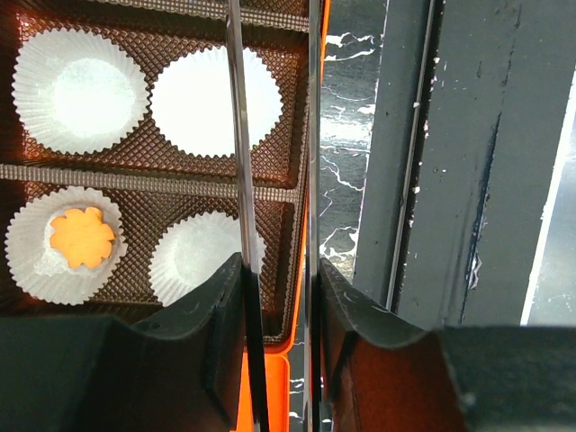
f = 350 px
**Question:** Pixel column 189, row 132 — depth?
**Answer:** I'd estimate 8.9 in.

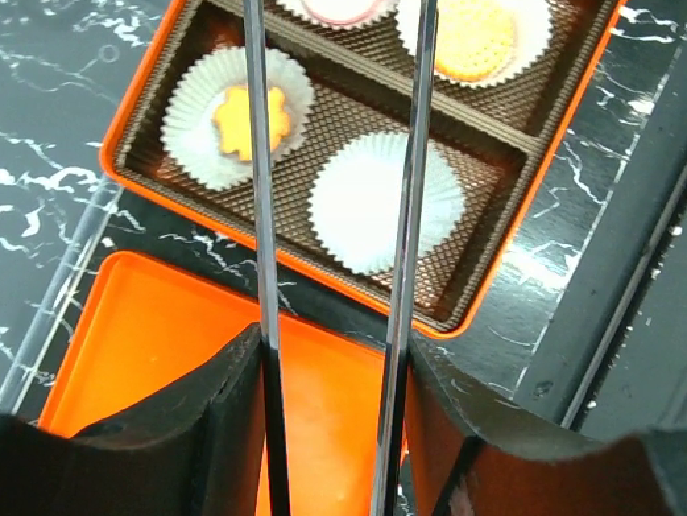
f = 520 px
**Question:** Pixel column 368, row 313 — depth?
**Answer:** I'd estimate 11.9 in.

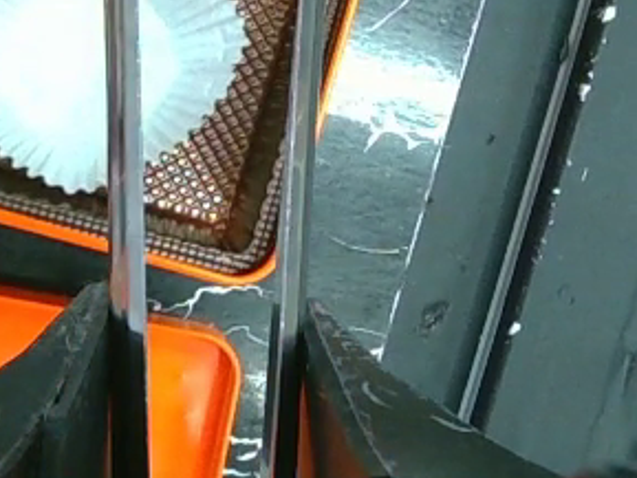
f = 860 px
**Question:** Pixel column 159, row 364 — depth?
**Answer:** I'd estimate 11.2 in.

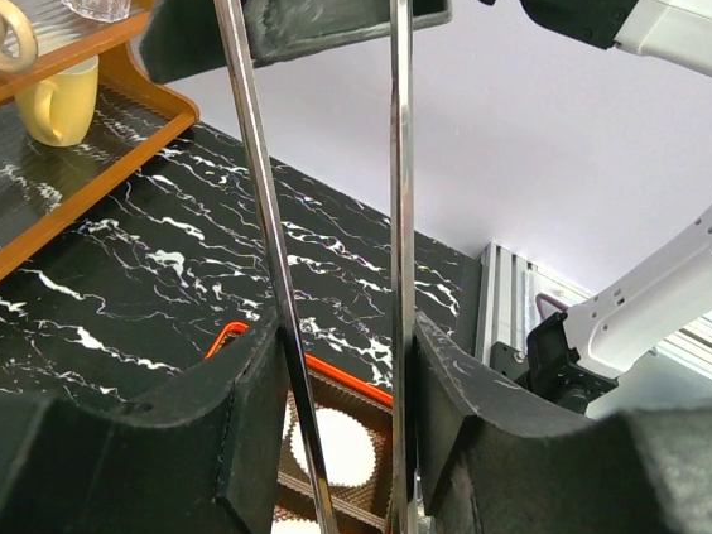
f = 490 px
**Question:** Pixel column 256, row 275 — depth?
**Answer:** I'd estimate 22.5 in.

